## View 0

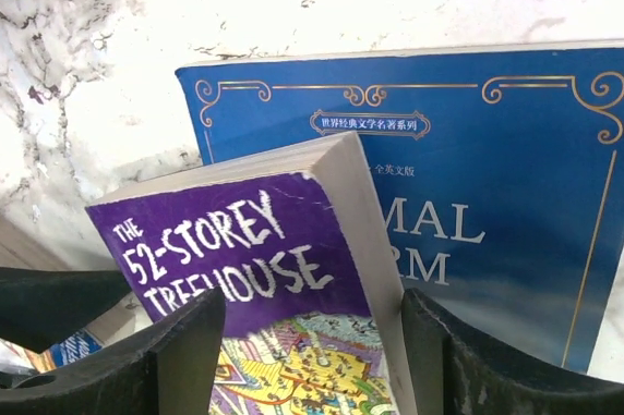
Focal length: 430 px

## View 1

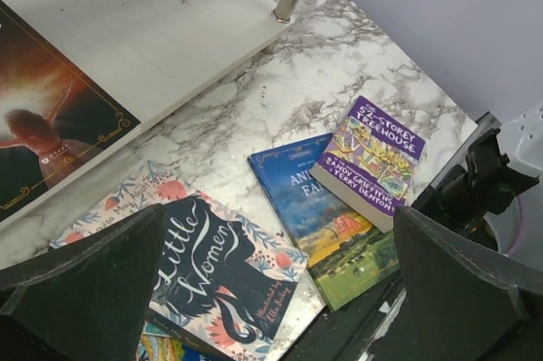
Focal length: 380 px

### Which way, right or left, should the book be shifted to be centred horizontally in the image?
left

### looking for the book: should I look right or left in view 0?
right

